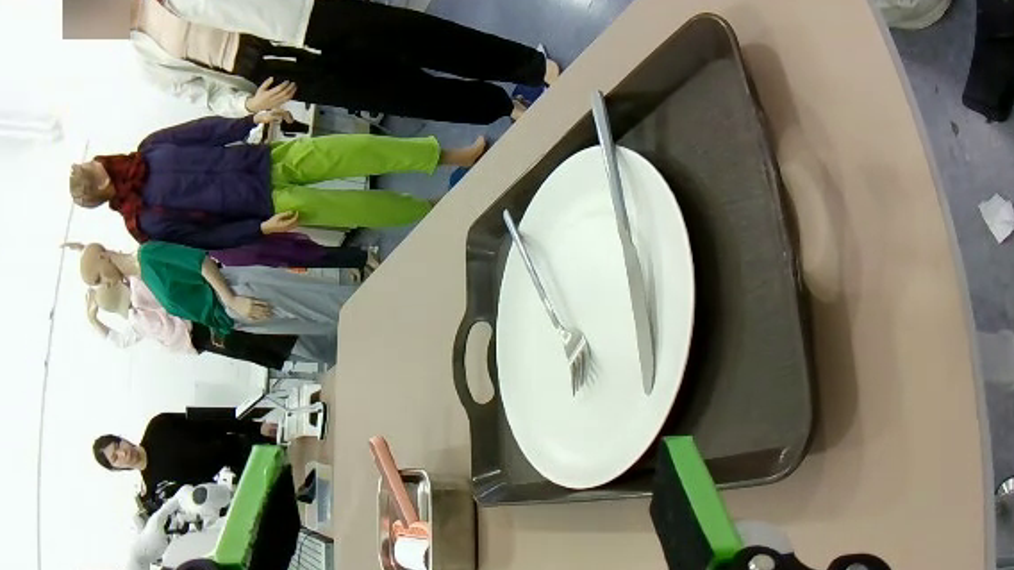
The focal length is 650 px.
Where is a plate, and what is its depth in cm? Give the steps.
Location: (581, 438)
Edges: (595, 147), (595, 485)
Size in pixels = 485 − 147 = 338 px
True size ≈ 25.2 cm
Depth = focal length × true size / size in pixels = 650 × 25.2 / 338 = 48.5 cm
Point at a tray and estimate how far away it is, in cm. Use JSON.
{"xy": [688, 111], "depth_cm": 42.4}
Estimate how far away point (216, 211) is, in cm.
245.1
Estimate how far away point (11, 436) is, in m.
3.345
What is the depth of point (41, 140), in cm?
381.4
